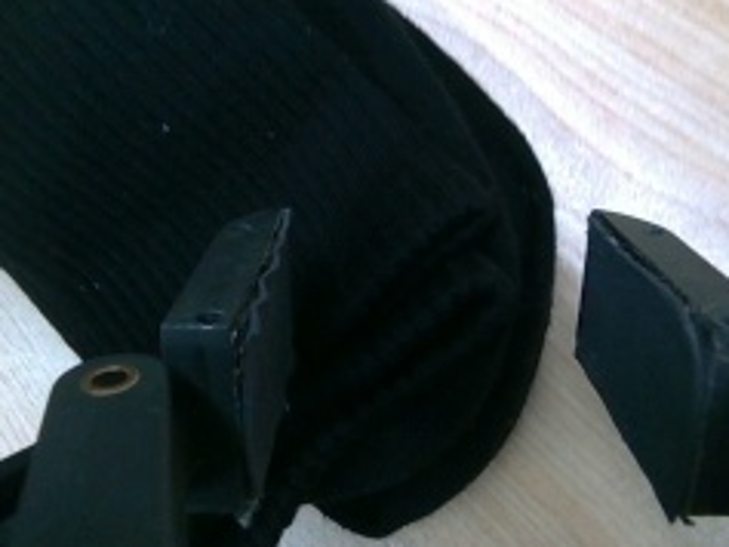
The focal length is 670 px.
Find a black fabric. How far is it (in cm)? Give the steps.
Pixel: (106, 78)
Endpoints: (58, 327), (402, 19)
Apparent size = sqrt((402 - 58)^2 + (327 - 19)^2) = 462 px
True size ≈ 7.9 cm
Distance from the camera = focal length * true size / apparent size = 670 * 7.9 / 462 = 11.5 cm
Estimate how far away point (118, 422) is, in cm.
6.2
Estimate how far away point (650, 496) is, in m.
0.121
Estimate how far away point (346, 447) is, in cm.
9.9
